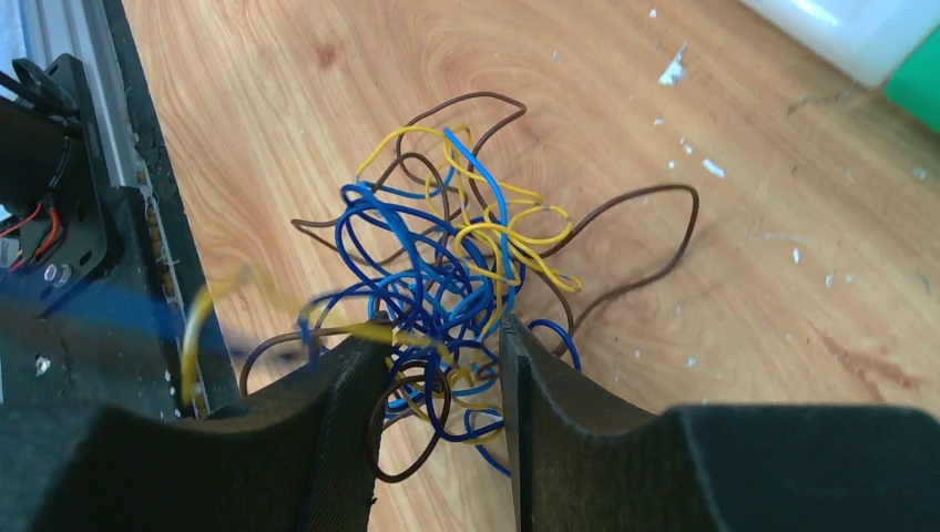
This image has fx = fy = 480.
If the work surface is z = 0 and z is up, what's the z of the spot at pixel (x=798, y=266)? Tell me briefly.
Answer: The spot at pixel (x=798, y=266) is 0.0 centimetres above the work surface.
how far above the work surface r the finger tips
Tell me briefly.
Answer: The fingertips are 3.2 centimetres off the work surface.
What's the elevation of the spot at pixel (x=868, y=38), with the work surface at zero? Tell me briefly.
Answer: Measured up from the work surface, the spot at pixel (x=868, y=38) is at 3.4 centimetres.
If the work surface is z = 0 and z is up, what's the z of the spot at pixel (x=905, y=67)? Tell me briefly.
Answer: Relative to the work surface, the height of the spot at pixel (x=905, y=67) is 3.4 centimetres.
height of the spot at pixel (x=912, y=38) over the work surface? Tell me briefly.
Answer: Relative to the work surface, the height of the spot at pixel (x=912, y=38) is 3.8 centimetres.
